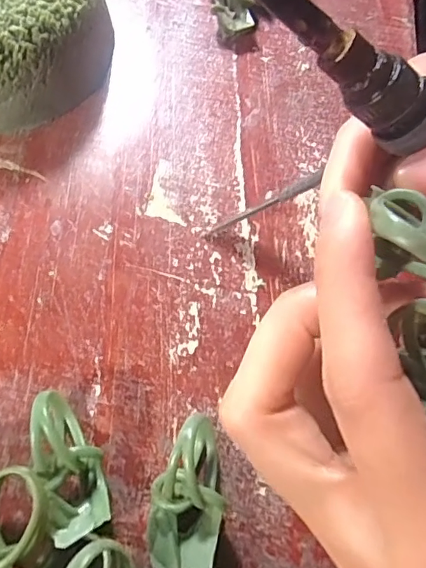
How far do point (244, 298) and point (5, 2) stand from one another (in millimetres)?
157

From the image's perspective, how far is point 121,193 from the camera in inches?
8.52

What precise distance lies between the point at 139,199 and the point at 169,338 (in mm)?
62

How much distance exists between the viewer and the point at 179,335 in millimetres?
202

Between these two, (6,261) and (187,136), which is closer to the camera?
(6,261)

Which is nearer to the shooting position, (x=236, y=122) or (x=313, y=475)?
(x=313, y=475)

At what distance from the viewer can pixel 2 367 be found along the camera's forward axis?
19.1cm

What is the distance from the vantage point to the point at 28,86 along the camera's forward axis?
0.656 feet

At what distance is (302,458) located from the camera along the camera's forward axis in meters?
0.123

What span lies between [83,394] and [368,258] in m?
0.124

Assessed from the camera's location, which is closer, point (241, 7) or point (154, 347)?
point (154, 347)

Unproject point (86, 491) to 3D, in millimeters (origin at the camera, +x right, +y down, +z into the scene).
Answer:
(-42, 66, 176)

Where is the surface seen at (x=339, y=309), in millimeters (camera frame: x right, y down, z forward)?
(27, 4, 111)

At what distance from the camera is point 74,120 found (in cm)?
22.4

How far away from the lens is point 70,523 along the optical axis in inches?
6.65

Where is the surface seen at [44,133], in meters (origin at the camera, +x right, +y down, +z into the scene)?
(-0.079, -0.071, 0.220)

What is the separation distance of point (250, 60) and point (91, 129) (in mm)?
91

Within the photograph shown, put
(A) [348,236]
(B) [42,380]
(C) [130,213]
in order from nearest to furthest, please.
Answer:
(A) [348,236] < (B) [42,380] < (C) [130,213]

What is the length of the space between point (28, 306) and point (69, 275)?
20 mm

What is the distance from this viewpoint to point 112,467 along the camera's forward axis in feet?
0.612

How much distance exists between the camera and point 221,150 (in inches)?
8.95

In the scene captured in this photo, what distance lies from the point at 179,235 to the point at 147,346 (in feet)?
0.158

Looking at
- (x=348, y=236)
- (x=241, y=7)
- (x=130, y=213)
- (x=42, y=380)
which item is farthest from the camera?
(x=241, y=7)
